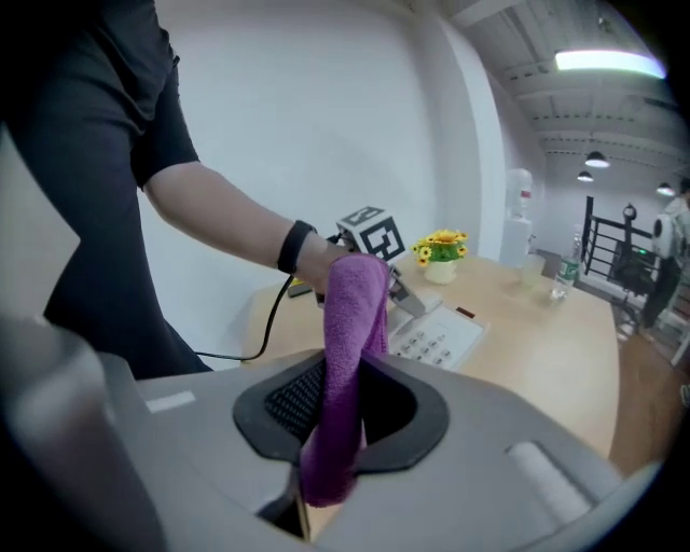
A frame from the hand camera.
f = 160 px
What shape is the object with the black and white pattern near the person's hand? It is shaped like a cube.
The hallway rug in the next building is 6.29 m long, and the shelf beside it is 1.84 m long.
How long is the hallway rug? The hallway rug is 6.29 m long.
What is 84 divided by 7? 12
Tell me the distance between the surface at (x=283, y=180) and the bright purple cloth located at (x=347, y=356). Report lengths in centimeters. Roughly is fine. 72
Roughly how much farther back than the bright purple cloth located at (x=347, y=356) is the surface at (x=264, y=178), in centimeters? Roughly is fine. 48
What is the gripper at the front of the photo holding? It is holding a purple cloth.
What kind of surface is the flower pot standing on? A light wooden table.
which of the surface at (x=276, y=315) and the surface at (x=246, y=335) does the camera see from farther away surface at (x=276, y=315)
